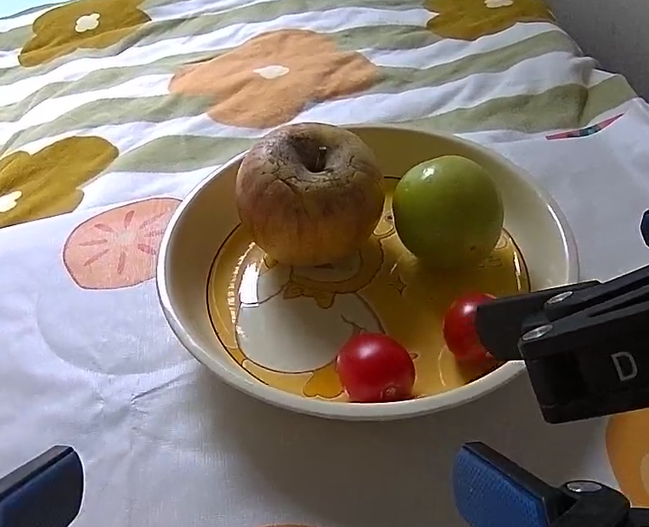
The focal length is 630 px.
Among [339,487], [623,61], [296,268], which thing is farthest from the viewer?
[623,61]

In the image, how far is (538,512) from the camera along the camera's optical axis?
99 millimetres

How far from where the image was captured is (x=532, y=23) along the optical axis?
0.90 meters

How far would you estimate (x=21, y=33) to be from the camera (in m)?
1.10

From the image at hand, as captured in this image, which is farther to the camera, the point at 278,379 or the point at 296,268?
the point at 296,268

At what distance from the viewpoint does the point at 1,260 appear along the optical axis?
36.1cm

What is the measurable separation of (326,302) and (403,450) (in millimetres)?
86

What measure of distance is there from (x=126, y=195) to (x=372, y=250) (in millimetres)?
418

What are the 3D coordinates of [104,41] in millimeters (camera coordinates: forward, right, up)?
(1026, -379, 399)

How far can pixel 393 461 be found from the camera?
25.0 cm

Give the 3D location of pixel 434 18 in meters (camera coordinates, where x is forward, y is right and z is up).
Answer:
(0.991, 0.187, 0.407)

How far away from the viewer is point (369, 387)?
0.25 meters

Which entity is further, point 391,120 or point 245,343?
point 391,120

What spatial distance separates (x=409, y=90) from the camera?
0.82 meters

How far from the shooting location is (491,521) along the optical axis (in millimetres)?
115

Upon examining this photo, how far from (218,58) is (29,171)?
34.5 centimetres

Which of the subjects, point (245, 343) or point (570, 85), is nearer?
point (245, 343)

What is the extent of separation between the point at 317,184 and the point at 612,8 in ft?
3.25

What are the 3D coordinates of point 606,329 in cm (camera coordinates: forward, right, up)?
(11.3, 5.4, -1.2)

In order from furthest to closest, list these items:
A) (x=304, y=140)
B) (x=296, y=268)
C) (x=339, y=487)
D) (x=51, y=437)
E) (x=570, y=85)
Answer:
(x=570, y=85) > (x=296, y=268) > (x=304, y=140) > (x=51, y=437) > (x=339, y=487)

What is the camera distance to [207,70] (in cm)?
90.1

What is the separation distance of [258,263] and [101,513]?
150 mm

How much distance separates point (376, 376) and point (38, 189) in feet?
1.99
